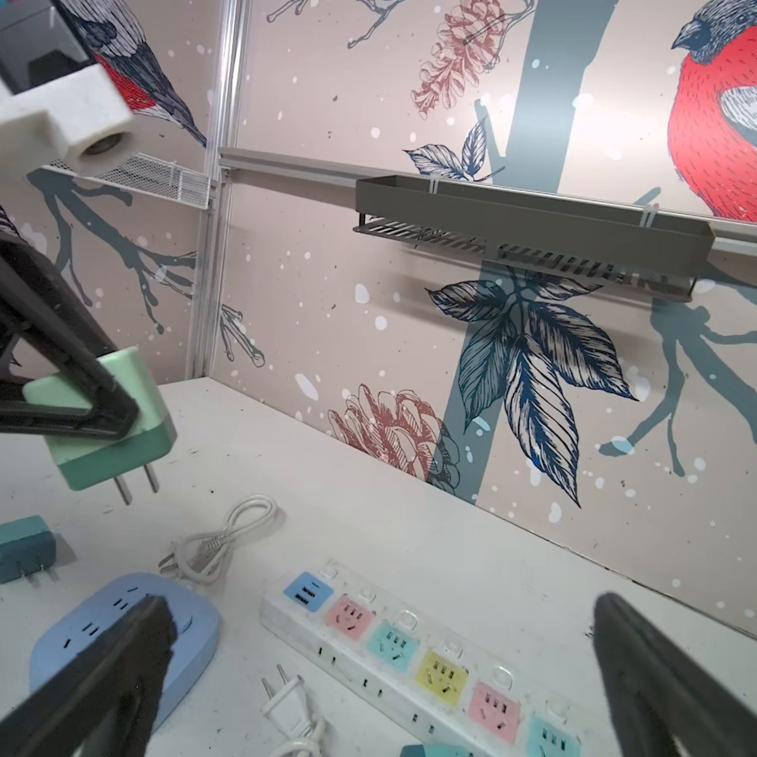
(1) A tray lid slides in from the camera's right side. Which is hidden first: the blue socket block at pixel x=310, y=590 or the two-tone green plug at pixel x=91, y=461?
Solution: The blue socket block.
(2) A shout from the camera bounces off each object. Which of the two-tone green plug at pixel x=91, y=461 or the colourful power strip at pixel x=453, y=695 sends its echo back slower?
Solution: The colourful power strip.
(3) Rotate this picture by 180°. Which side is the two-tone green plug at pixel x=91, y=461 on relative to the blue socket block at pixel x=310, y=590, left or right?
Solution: Right.
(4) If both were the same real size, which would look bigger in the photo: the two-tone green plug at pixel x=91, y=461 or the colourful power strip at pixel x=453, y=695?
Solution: The two-tone green plug.
